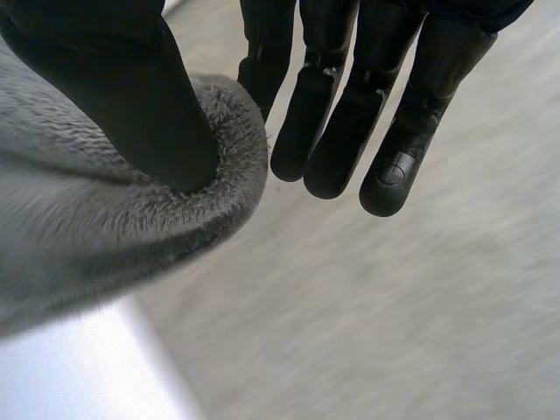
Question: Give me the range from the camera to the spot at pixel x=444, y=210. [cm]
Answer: 59 cm

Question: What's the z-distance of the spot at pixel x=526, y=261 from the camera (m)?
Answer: 0.54 m

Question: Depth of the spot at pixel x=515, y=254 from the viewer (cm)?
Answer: 55 cm

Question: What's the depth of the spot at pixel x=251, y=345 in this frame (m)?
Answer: 0.61 m

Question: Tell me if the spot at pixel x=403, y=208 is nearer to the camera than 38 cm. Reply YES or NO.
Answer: NO

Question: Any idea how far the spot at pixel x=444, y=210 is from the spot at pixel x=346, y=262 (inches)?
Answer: 8 in

